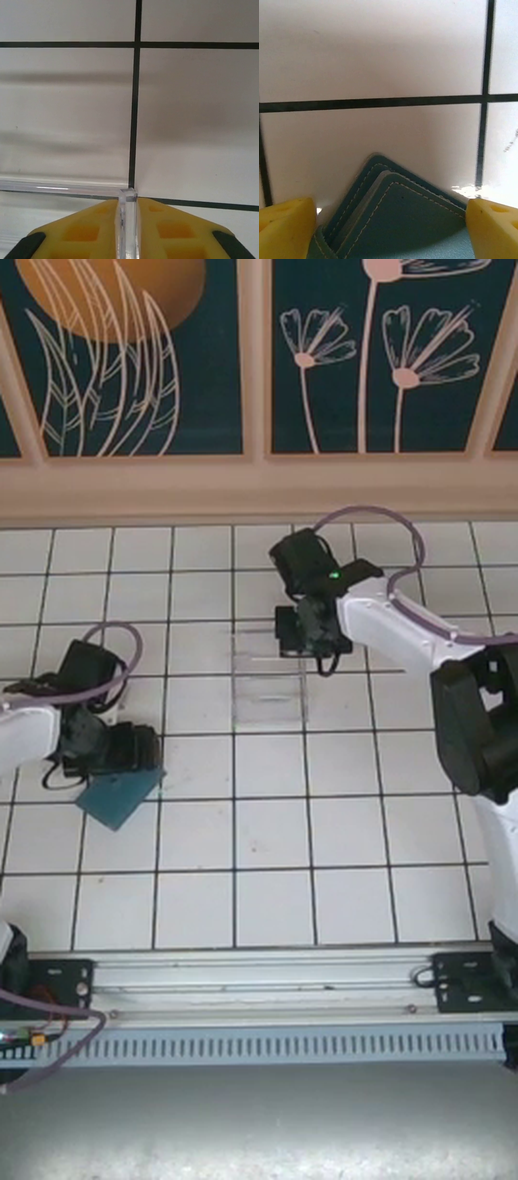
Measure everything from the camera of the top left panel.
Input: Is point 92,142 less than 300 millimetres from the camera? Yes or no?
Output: Yes
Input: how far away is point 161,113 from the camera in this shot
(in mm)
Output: Around 136 millimetres
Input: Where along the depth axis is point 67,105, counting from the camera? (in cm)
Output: Around 14.1 centimetres
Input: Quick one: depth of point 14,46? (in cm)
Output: Around 14.1 centimetres
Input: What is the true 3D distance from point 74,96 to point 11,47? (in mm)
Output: Around 55 millimetres
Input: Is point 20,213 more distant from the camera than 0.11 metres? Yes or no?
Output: Yes
